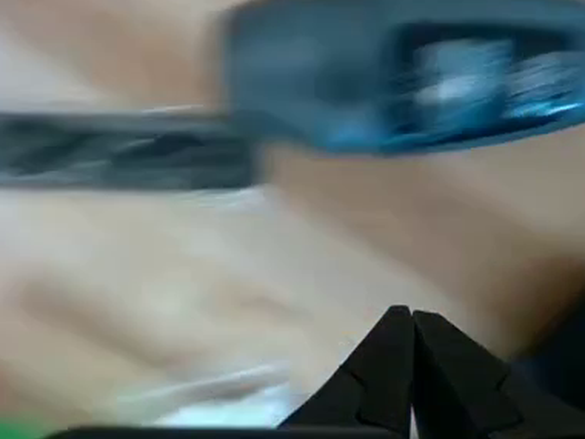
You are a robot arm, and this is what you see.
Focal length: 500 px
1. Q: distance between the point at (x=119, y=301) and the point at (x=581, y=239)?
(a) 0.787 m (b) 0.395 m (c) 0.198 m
(c) 0.198 m
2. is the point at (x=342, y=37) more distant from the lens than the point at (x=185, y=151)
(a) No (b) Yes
(a) No
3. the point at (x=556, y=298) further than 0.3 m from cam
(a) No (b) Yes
(a) No
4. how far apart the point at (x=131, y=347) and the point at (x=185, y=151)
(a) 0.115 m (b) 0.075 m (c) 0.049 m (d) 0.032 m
(a) 0.115 m
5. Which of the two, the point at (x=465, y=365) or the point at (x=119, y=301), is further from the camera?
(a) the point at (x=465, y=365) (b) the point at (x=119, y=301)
(b) the point at (x=119, y=301)
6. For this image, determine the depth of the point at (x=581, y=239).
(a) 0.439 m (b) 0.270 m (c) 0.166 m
(c) 0.166 m
